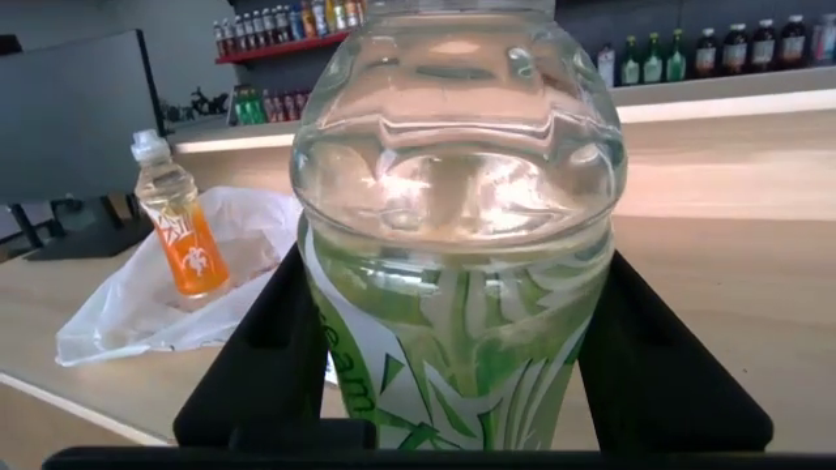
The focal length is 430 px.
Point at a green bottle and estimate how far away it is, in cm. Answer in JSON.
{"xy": [674, 69], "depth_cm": 172.5}
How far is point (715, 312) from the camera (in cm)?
41.5
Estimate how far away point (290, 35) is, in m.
2.256
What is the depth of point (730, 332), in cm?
38.9
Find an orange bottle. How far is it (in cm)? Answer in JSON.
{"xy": [166, 189], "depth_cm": 54.3}
